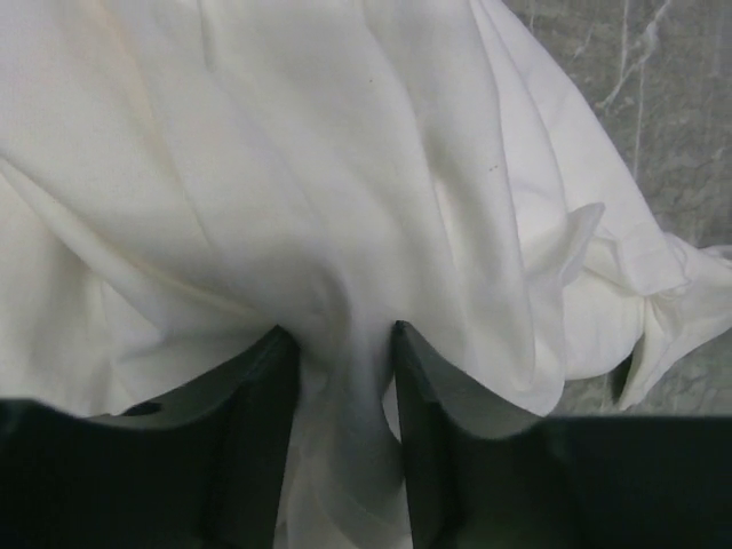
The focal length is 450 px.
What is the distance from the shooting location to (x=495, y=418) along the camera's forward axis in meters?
0.071

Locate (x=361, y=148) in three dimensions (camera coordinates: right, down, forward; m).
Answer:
(-0.001, -0.041, 0.142)

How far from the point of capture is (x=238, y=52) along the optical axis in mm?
133

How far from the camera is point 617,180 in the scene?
220 mm

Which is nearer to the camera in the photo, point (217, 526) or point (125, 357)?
point (217, 526)

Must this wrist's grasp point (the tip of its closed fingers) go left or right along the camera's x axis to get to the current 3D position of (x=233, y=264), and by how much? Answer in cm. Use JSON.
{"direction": "left", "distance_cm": 2.9}

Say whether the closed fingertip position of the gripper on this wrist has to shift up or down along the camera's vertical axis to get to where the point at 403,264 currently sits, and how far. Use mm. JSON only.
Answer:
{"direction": "up", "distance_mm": 22}

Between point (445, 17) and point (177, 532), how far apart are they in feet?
0.517

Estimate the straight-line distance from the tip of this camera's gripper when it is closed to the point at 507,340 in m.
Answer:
0.057

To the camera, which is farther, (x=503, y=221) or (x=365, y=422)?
(x=503, y=221)

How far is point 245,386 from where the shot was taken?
0.088m

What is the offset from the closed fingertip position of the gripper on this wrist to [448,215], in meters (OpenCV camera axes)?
(0.035, -0.039, 0.008)

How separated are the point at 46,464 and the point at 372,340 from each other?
10.3 centimetres

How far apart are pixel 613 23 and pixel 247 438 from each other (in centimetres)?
31.4

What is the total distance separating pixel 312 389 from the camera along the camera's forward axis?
0.138 metres

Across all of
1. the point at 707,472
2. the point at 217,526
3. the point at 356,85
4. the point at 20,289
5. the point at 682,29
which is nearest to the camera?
the point at 707,472

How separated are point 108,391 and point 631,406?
0.273 metres

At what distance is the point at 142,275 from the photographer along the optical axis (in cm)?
12.1

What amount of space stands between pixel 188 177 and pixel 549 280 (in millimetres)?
139

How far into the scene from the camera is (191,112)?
0.396ft

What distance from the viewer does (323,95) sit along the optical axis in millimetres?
139

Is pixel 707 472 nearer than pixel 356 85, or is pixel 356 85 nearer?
pixel 707 472

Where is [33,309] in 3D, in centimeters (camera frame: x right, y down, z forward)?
(-8.7, 0.8, 11.6)

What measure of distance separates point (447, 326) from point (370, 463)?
0.162 feet

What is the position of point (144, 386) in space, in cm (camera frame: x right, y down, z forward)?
(-6.3, 3.1, 12.7)

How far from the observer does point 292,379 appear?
129 mm

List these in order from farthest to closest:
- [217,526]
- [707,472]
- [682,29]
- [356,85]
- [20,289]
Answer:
[682,29] → [356,85] → [20,289] → [217,526] → [707,472]
